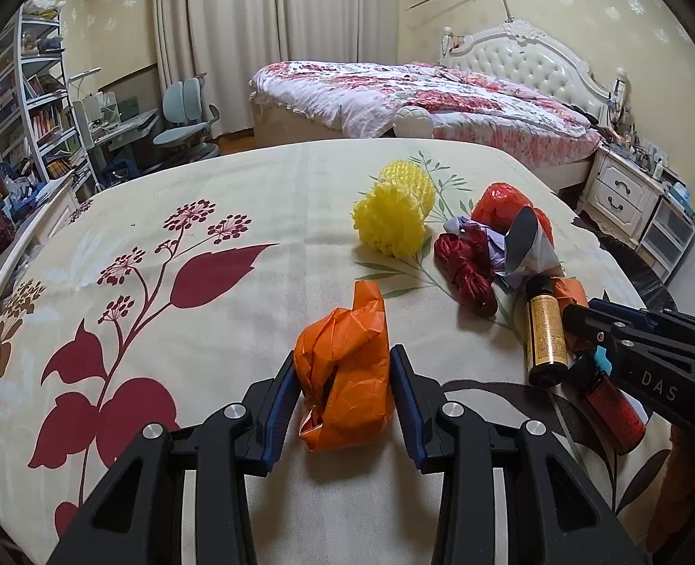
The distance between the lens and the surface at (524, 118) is 790 mm.
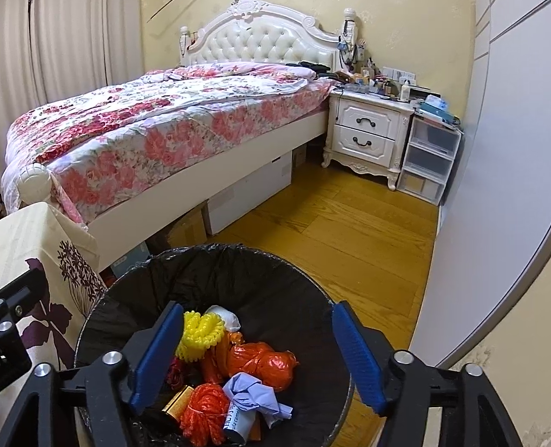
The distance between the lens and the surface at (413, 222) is 1337 mm.
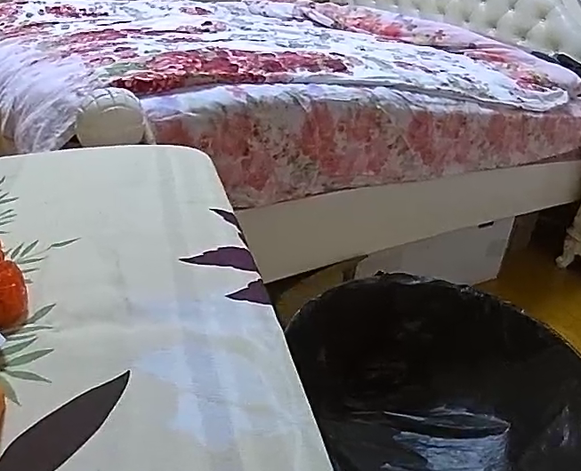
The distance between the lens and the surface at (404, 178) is 1160 mm.
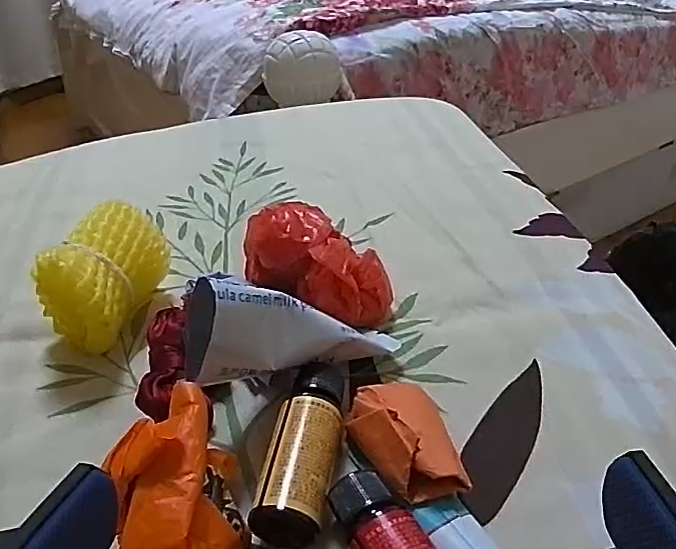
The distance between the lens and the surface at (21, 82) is 2604 mm.
